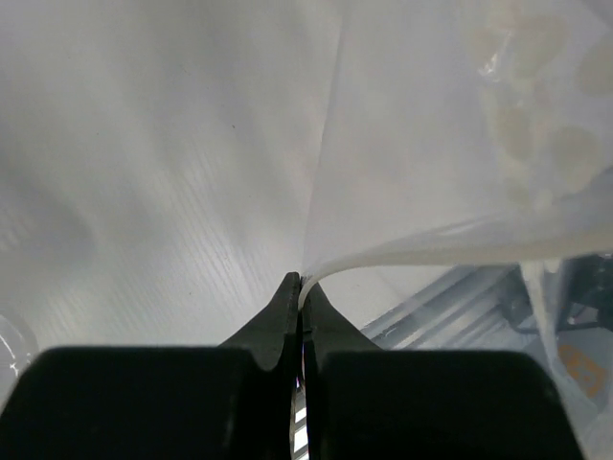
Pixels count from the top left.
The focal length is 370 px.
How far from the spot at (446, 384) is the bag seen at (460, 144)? Approx. 0.436 meters.
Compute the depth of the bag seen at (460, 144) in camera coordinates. Approx. 0.420 meters.
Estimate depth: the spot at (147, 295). Approx. 0.269 meters.
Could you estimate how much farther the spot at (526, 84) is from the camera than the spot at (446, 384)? Approx. 0.405 meters.
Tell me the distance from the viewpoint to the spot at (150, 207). Approx. 0.260 meters.
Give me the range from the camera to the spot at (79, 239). Approx. 0.244 meters.
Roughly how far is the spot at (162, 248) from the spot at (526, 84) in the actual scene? Approx. 0.442 meters.
